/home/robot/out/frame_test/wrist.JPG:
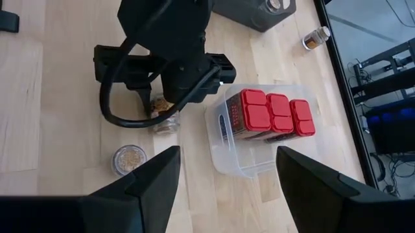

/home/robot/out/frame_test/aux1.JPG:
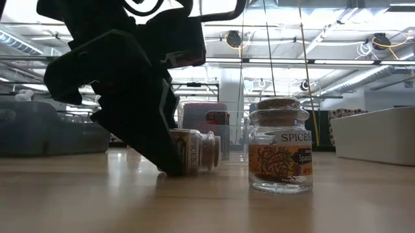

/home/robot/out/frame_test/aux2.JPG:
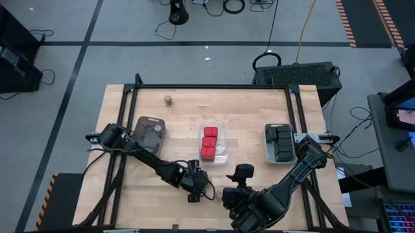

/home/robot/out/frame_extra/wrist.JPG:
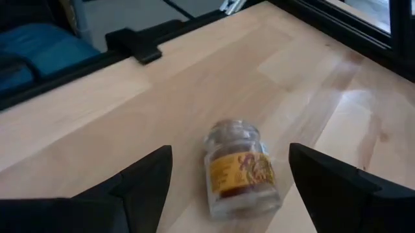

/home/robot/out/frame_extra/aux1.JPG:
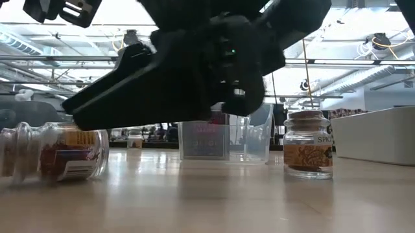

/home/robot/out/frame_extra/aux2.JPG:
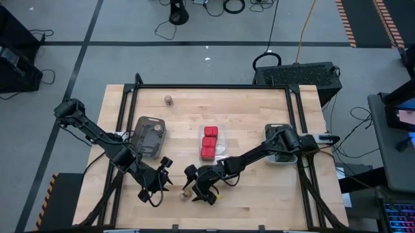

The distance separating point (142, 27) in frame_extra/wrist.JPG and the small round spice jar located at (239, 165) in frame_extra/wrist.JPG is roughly 1838 millimeters.
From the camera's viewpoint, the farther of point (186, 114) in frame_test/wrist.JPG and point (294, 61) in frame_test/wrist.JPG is point (294, 61) in frame_test/wrist.JPG.
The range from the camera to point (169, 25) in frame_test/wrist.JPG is 155 millimeters.
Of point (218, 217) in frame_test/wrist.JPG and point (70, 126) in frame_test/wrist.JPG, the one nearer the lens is point (70, 126) in frame_test/wrist.JPG.
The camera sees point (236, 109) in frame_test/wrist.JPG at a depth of 329 millimeters.
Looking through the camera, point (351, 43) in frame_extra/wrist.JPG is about 323 millimeters away.
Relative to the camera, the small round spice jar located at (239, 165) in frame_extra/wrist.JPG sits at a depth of 115 millimeters.
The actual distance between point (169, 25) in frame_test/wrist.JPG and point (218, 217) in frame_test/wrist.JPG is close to 299 millimeters.
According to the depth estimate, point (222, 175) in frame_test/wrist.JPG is 363 millimeters from the camera.
